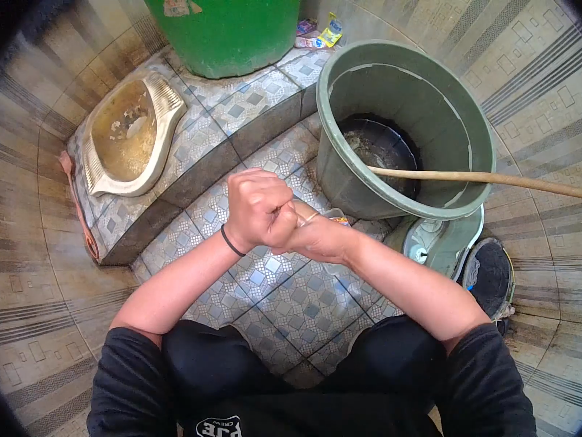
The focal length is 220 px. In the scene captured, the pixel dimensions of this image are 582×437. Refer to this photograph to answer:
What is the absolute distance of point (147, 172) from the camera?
0.49 metres

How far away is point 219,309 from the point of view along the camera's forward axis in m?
0.66

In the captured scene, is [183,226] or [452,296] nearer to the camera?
[452,296]

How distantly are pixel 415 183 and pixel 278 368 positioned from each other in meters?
0.76

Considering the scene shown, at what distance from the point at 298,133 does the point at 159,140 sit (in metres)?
0.45

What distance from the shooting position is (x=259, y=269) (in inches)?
26.71

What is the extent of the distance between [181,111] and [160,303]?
0.52 metres

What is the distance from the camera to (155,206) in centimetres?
55.1

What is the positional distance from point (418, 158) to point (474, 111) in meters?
0.28

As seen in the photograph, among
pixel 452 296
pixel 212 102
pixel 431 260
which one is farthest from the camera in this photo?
pixel 431 260

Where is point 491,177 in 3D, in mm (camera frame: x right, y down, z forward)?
(386, -85, 298)

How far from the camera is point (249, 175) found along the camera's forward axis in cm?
26.0

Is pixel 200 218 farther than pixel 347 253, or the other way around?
pixel 200 218

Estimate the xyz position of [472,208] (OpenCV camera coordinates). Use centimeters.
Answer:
(32.4, -2.1, 30.3)

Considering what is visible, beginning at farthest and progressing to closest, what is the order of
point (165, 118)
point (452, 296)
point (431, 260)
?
point (431, 260)
point (165, 118)
point (452, 296)

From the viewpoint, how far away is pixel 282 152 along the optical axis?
726mm

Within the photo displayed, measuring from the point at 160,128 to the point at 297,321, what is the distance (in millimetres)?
704

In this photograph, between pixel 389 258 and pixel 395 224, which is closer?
pixel 389 258

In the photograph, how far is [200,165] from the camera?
56.9cm

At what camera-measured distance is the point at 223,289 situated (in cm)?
66.5

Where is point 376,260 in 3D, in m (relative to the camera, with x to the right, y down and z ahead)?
(0.114, 0.056, 0.282)

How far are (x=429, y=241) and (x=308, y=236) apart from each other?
599 mm

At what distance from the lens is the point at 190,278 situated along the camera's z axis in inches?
10.19
